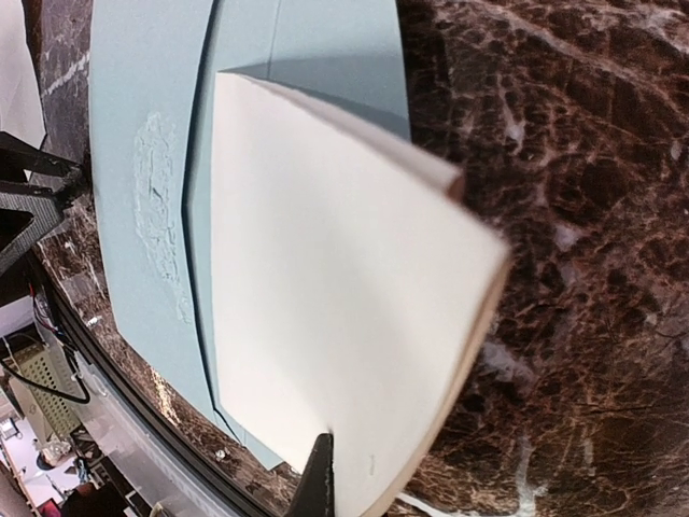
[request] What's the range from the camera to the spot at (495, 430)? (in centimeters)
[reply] Around 7.9 cm
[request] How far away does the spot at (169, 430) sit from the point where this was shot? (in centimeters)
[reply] Around 22.2 cm
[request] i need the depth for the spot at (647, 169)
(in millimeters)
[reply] Around 45 mm
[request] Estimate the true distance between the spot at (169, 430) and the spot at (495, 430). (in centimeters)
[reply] Around 22.5 cm
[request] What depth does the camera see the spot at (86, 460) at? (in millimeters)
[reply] Around 2458 mm
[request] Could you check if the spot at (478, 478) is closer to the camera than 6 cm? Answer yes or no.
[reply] No
